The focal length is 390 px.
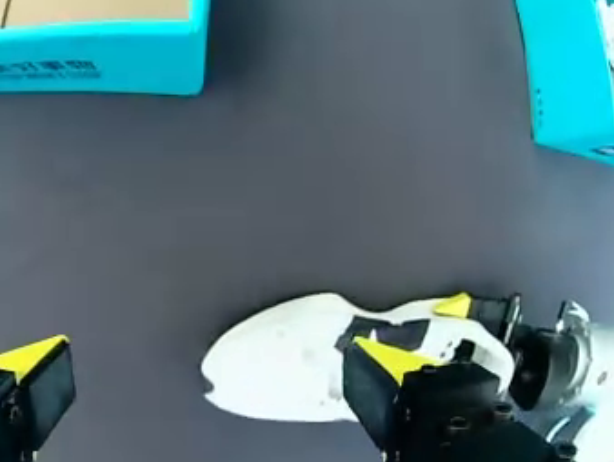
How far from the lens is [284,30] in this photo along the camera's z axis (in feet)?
1.101

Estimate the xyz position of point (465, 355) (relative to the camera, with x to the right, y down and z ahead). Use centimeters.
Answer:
(17.7, 13.3, 37.7)

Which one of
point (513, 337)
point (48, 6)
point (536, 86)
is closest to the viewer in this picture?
point (48, 6)

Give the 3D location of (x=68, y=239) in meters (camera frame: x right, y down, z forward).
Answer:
(-0.218, 0.011, 0.305)

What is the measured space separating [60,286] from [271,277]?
20.3 centimetres

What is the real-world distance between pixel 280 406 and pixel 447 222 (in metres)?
0.251

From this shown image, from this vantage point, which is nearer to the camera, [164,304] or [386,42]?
[164,304]

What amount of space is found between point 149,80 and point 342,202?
8.12 inches

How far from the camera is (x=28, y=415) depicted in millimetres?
63

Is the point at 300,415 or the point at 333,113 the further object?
the point at 333,113

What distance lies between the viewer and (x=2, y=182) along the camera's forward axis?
281 mm

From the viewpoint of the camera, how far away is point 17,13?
25.5 cm

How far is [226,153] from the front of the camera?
335 mm

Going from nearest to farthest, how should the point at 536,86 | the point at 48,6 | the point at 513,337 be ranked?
the point at 48,6 → the point at 513,337 → the point at 536,86

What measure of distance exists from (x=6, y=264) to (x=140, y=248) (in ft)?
0.475

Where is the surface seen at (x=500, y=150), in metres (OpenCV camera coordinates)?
(0.238, -0.088, 0.414)

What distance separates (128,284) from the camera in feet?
1.065

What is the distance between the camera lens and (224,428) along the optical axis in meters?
0.365

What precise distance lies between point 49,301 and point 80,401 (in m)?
0.115

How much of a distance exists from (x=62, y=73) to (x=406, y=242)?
1.161 ft

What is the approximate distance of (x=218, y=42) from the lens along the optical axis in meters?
0.321

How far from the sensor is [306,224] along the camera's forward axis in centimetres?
36.1
